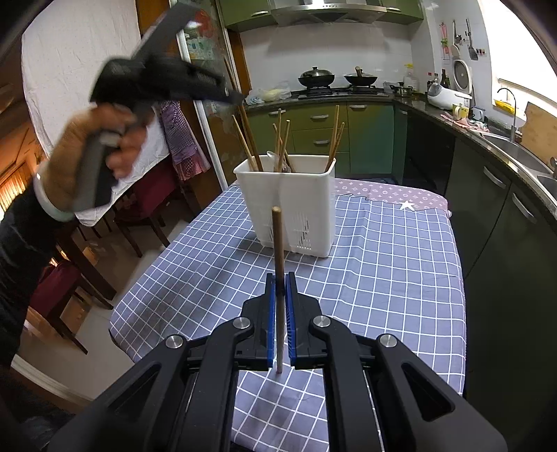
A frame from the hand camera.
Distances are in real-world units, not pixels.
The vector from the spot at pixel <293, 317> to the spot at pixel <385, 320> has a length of 23 centimetres.
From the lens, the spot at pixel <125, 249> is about 175 centimetres away.
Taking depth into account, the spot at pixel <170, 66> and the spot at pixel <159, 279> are 39 centimetres apart.
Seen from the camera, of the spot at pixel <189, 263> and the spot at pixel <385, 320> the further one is the spot at pixel <189, 263>.
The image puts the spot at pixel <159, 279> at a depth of 39 centimetres.
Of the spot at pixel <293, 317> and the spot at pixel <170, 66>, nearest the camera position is the spot at pixel <293, 317>.
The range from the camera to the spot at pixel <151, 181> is 125 centimetres.
